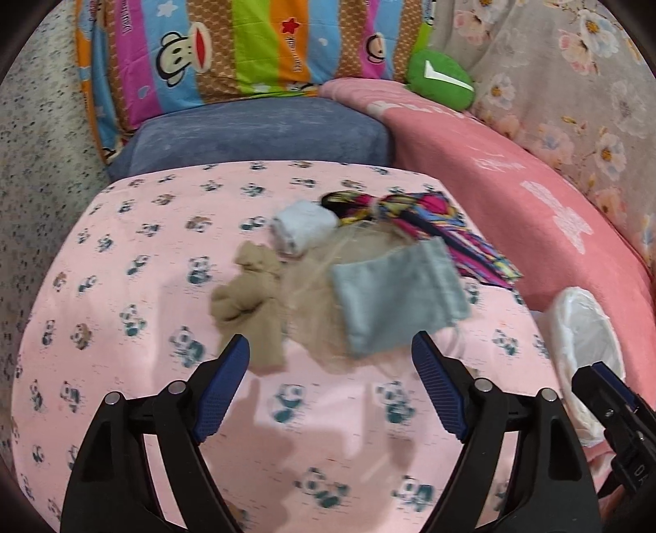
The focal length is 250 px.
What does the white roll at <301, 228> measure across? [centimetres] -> I'd put it at 6.0cm.
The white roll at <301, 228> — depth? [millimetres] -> Approximately 228mm.
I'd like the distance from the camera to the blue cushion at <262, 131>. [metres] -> I'd say 0.521m.
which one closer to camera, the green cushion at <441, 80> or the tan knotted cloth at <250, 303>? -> Looks like the tan knotted cloth.
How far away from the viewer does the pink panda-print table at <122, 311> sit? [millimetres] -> It's 188mm away.
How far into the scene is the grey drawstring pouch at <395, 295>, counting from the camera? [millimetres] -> Around 184mm.
